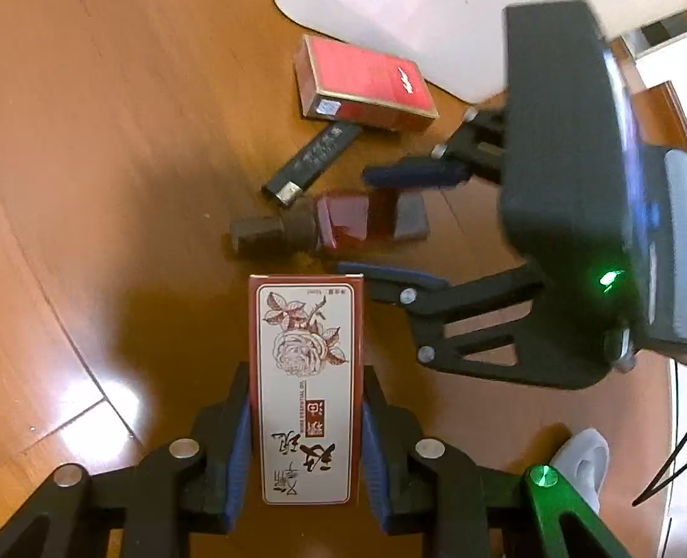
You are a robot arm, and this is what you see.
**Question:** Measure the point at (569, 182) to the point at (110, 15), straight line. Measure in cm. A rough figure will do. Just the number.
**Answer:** 29

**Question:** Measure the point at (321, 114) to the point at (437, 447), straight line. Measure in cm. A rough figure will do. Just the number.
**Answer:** 22

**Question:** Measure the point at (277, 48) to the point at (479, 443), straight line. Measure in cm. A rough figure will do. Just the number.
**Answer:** 36

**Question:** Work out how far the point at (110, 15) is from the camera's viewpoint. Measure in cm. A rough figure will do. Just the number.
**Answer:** 19

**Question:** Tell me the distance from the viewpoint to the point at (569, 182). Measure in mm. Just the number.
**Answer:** 73

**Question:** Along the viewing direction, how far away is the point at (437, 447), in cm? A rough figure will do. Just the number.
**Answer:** 8

